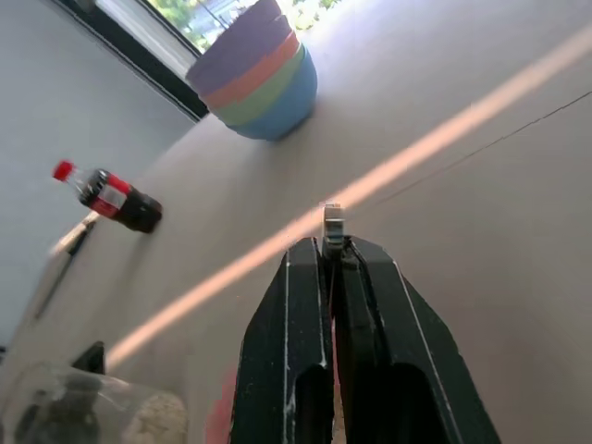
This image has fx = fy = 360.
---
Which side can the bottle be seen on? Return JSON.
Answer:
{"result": "left"}
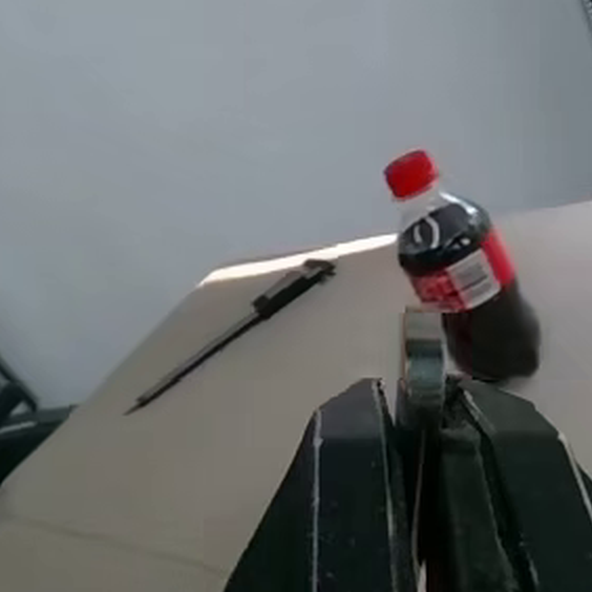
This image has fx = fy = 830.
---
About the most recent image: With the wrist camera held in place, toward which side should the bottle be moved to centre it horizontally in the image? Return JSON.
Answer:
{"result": "left"}
